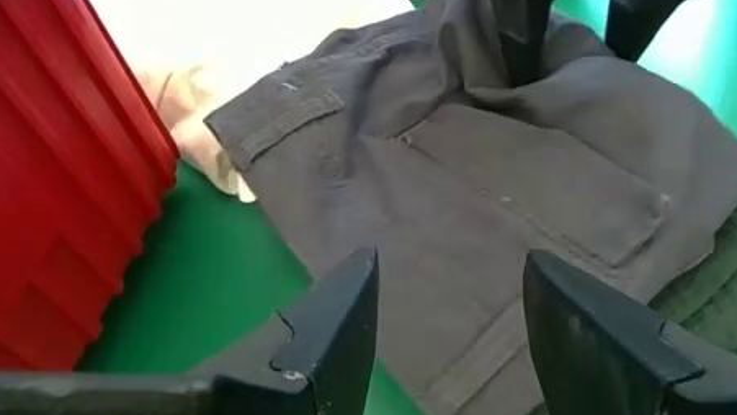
How far does the spot at <33, 245> lie from the point of view of this shot?

about 289 mm

Camera distance of the spot at <133, 175>?

about 373 mm

What's the distance between the spot at <118, 93> and the spot at <711, 388>?

about 383 mm

What distance separates the spot at <711, 388> from the camera?

about 55 mm

The spot at <118, 93> — depth?

about 363 mm

Which is more close to camera, the spot at <154, 48> or the spot at <13, 249>?

the spot at <13, 249>

Give me the range from the camera to the spot at <64, 288>.

about 311 mm

Q: distance between the spot at <33, 245> and the spot at <13, 249>?

about 13 mm

